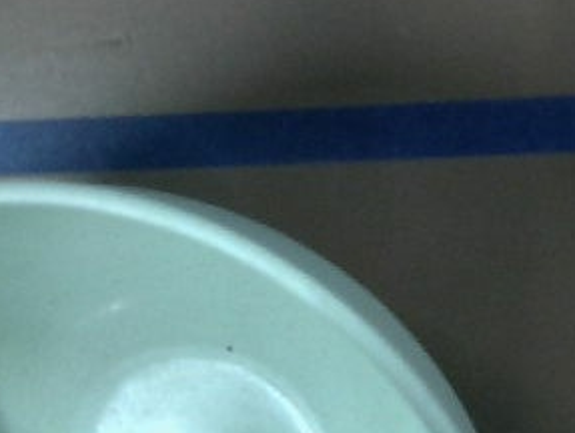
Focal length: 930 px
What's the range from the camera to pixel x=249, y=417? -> 17 cm
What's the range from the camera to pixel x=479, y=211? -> 16 cm
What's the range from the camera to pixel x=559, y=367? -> 17 cm
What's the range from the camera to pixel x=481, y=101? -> 16 cm
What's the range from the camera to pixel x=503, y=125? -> 16 cm
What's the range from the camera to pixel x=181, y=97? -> 17 cm
